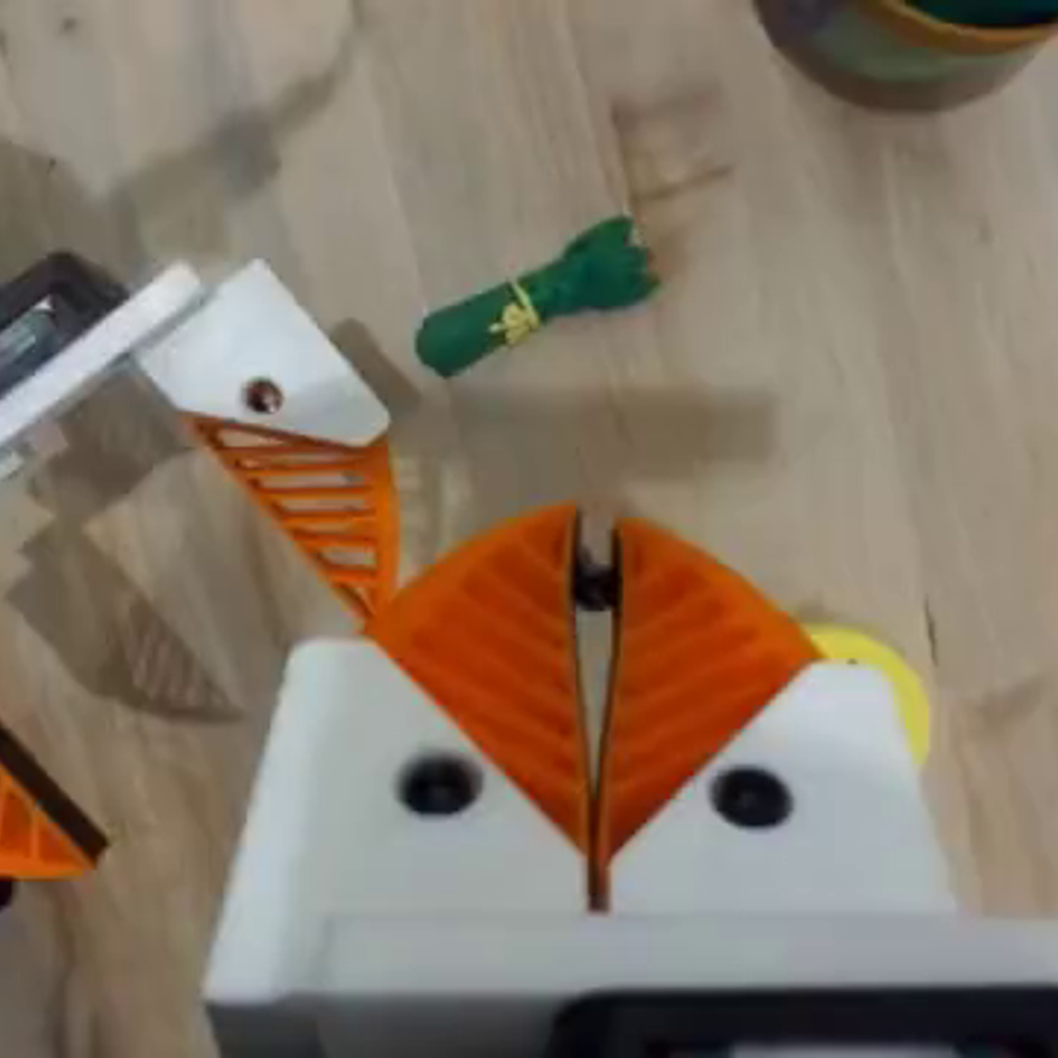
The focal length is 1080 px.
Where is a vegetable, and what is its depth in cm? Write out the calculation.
Pixel: (539, 292)
Edge pixels: (422, 360), (648, 247)
Size in the image = sqrt((648 - 422)**2 + (360 - 247)**2) = 253 px
True size ~ 10.1 cm
Distance from the camera = focal length * true size / size in the image = 1080 * 10.1 / 253 = 43.1 cm
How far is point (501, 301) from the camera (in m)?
0.427
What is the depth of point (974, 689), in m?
0.480
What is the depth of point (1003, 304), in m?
0.467
